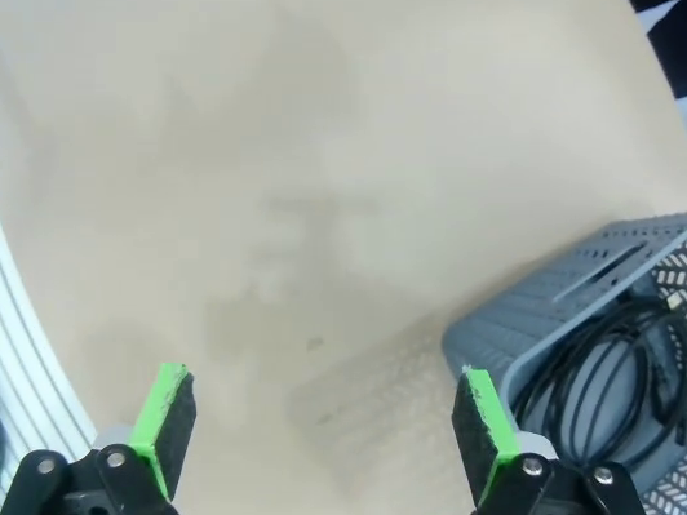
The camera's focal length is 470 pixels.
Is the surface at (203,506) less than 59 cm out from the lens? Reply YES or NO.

YES

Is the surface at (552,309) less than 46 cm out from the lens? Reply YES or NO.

YES

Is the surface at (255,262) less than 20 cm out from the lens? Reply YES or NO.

NO

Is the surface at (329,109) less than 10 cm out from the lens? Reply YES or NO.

NO

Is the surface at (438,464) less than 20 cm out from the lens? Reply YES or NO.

NO

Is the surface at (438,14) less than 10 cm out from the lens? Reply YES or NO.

NO

